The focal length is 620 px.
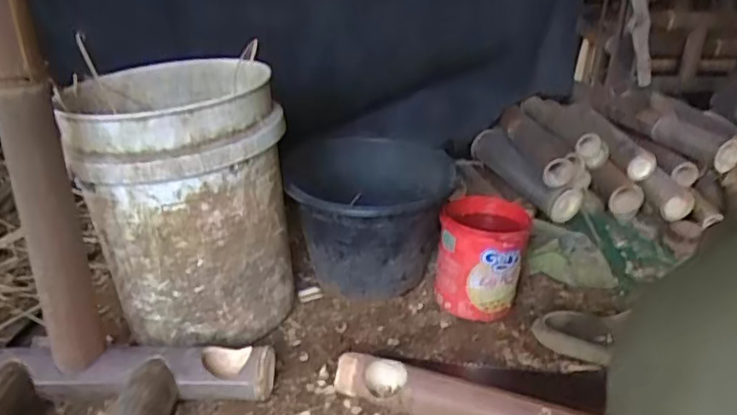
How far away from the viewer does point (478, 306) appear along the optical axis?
984 millimetres

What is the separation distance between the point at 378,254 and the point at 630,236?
0.571 meters

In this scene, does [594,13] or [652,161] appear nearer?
[652,161]

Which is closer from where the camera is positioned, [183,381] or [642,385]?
[642,385]

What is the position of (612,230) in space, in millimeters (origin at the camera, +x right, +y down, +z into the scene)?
(490, 45, 1244)

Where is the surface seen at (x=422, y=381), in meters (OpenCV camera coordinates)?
(0.068, 0.218, 0.778)

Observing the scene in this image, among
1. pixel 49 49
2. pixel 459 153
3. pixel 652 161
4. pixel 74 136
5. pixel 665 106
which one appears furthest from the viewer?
pixel 665 106

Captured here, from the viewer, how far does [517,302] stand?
3.314ft

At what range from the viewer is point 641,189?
49.21 inches

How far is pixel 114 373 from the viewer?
0.790 metres

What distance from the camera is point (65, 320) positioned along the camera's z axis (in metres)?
0.746

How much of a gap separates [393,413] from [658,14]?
1.683 meters

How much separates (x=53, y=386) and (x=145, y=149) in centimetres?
32.4

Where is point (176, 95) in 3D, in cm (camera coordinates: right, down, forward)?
(-30.6, -17.8, 98.7)

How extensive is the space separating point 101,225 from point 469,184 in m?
0.765

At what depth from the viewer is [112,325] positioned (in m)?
0.986

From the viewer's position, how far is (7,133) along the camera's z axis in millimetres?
645

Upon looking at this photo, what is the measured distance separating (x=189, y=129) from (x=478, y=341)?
0.517 metres

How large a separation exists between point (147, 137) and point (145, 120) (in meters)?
0.020

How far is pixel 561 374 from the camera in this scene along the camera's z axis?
87.4 cm

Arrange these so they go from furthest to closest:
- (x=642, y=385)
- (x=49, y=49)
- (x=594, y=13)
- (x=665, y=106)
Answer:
1. (x=594, y=13)
2. (x=665, y=106)
3. (x=49, y=49)
4. (x=642, y=385)

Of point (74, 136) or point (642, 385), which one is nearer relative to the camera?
point (642, 385)

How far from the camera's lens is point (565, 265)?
1122mm
